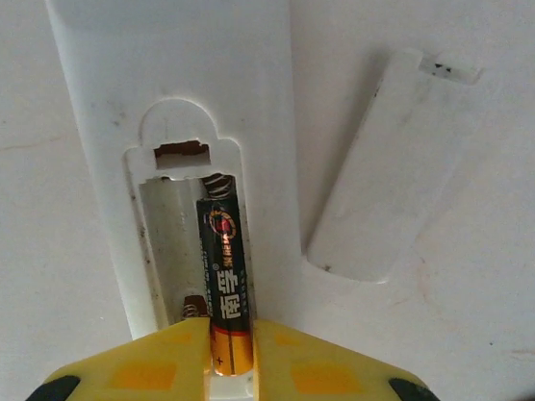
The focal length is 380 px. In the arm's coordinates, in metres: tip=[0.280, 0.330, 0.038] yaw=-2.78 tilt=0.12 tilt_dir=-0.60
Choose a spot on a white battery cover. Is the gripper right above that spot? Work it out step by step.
White battery cover: at (394, 163)
Where the gripper would land: (233, 337)
Gap right in the image ≈ 0.037 m
Gap up in the image ≈ 0.042 m
Image right, in the arm's axes = (cos(yaw), sin(yaw)) = (cos(-2.78), sin(-2.78)) = (-0.935, -0.354)
Image up, in the arm's axes = (-sin(yaw), cos(yaw)) = (0.354, -0.935)
Move = gap right × image right + gap up × image up = 0.037 × (-0.935, -0.354) + 0.042 × (0.354, -0.935) = (-0.020, -0.052) m
Target = tip + move = (0.280, 0.330) + (-0.020, -0.052) = (0.260, 0.278) m
Length of the move = √((-0.020)² + (-0.052)²) = 0.056 m
Lined up (within 0.02 m)? 0.056 ≥ 0.02, so no
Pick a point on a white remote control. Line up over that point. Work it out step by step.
White remote control: at (182, 77)
Where the gripper would land: (233, 337)
Gap right in the image ≈ -0.011 m
Gap up in the image ≈ 0.062 m
Image right, in the arm's axes = (cos(yaw), sin(yaw)) = (cos(-2.78), sin(-2.78)) = (-0.935, -0.354)
Image up, in the arm's axes = (-sin(yaw), cos(yaw)) = (0.354, -0.935)
Move = gap right × image right + gap up × image up = -0.011 × (-0.935, -0.354) + 0.062 × (0.354, -0.935) = (0.032, -0.054) m
Target = tip + move = (0.280, 0.330) + (0.032, -0.054) = (0.312, 0.276) m
Length of the move = √(0.032² + (-0.054)²) = 0.063 m
Already lined up (within 0.02 m)? 0.063 ≥ 0.02, so no
